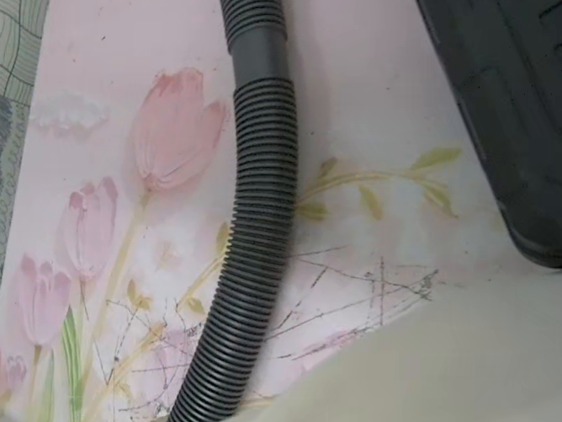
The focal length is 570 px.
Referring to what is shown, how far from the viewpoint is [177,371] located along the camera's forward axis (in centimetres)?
48.7

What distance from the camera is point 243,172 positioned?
17.02 inches

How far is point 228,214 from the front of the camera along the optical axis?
0.485 metres

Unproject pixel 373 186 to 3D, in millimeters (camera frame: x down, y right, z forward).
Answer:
(-13, 59, 424)

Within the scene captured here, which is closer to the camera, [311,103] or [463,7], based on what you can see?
[463,7]

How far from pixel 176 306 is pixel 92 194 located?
0.541ft

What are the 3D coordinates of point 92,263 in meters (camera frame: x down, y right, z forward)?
(0.051, -0.198, 0.564)

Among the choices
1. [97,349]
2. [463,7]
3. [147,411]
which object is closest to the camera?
[463,7]

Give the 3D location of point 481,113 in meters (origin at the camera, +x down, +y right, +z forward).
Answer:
(-0.043, 0.094, 0.322)

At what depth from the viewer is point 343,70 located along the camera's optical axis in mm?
451

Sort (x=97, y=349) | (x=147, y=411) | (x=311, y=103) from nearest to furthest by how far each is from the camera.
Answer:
1. (x=311, y=103)
2. (x=147, y=411)
3. (x=97, y=349)

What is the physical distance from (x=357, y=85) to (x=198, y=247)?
174mm

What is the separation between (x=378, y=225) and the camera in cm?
41.8

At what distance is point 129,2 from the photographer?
58.9 centimetres

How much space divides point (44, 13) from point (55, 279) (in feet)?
1.142

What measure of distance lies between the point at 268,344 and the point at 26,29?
52.7 cm

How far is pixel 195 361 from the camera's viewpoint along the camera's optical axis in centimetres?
42.7

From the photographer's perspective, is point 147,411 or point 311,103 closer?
point 311,103

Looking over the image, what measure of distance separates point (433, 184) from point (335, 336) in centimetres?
11.5

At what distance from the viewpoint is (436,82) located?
41.4cm

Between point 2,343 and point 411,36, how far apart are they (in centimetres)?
53.5

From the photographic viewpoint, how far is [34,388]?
58.8 cm
